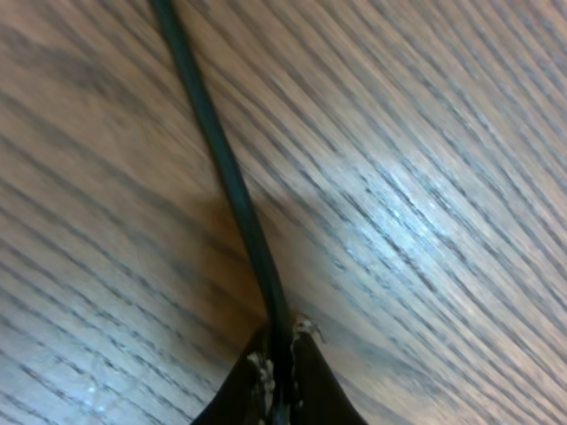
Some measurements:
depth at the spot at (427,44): 8.8 centimetres
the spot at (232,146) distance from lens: 8.8 centimetres
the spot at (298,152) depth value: 9.0 centimetres
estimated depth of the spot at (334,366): 10.1 centimetres
